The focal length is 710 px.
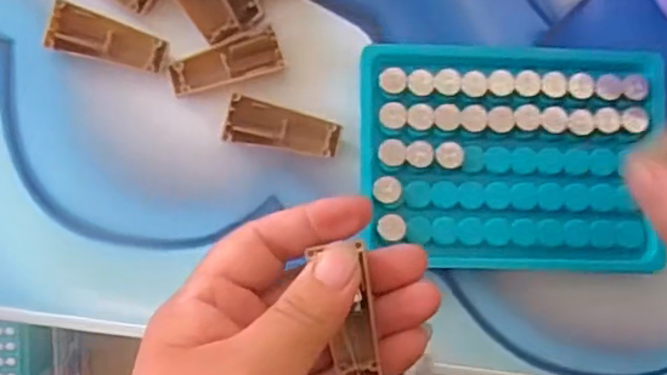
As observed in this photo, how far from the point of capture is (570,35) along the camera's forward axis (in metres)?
0.33

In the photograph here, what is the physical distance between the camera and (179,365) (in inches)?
8.36

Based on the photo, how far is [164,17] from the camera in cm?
31.6

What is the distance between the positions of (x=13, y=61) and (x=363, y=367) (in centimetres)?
19.9

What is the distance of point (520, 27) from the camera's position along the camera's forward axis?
33.3 cm

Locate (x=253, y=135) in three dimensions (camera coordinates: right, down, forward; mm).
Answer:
(-34, -21, 308)

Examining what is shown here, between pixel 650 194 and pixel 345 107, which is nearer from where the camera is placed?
pixel 650 194

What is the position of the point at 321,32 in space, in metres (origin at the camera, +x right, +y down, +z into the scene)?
(-0.005, -0.067, 0.323)

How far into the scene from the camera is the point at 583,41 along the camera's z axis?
0.33 m

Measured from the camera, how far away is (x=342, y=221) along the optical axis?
253mm

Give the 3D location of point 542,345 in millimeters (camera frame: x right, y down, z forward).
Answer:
(93, 71, 313)

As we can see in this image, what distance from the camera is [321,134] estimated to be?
310 millimetres

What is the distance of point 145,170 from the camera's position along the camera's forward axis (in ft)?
1.01

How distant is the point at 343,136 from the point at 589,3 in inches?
5.11

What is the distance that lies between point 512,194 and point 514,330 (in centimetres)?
6.0

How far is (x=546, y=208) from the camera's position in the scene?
0.31 m

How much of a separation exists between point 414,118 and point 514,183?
52mm

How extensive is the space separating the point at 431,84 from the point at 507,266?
84 mm

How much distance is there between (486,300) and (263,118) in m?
0.12

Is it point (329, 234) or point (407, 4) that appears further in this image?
point (407, 4)

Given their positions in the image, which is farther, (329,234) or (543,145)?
(543,145)
